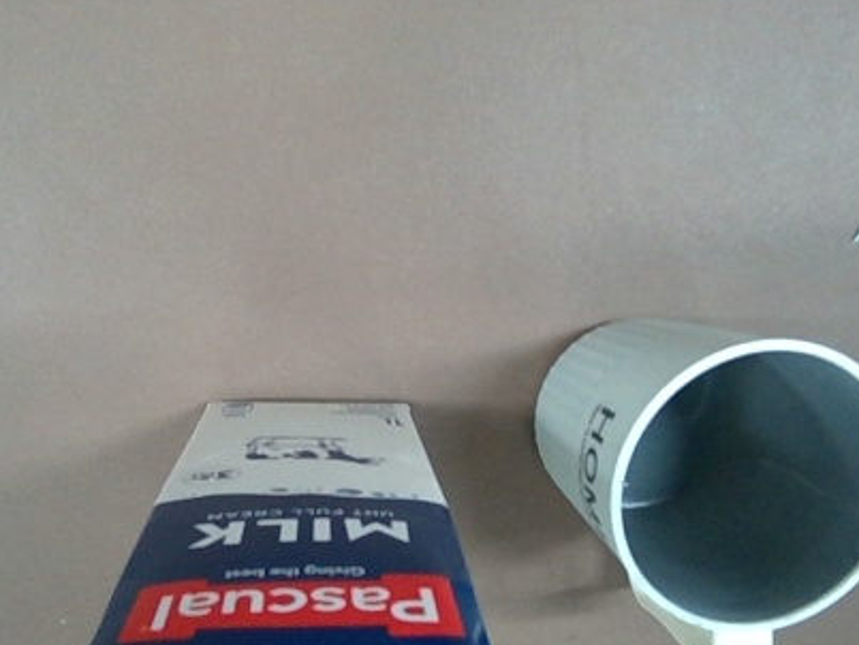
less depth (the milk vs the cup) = The milk.
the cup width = 8 centimeters.
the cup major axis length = 11 centimeters.
